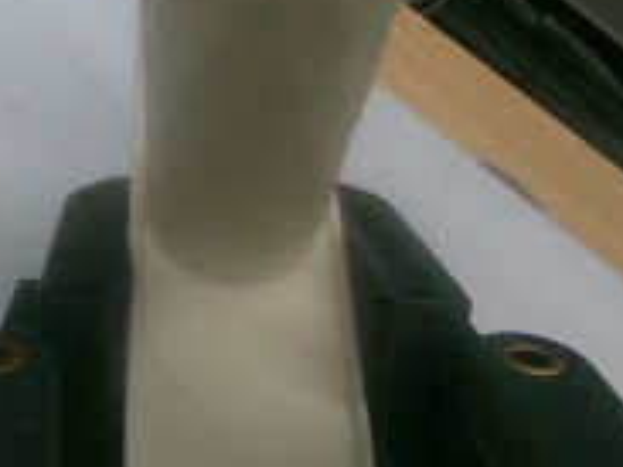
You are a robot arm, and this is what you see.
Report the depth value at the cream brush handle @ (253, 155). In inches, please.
roughly 3.2 inches
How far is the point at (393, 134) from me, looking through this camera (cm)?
roughly 28.5 centimetres
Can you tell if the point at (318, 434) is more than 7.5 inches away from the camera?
no
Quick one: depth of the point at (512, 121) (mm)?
roughly 361 millimetres
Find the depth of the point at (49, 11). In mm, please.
roughly 231 millimetres
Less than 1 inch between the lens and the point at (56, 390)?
no
